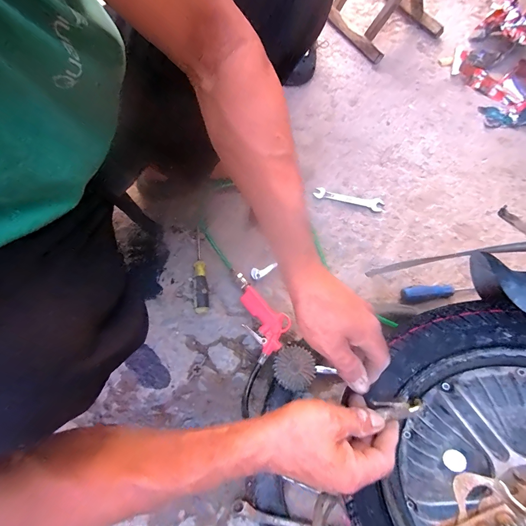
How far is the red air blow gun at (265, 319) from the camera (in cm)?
53.7
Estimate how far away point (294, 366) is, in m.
0.464
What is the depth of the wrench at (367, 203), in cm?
64.4
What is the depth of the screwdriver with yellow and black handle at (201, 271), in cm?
57.7
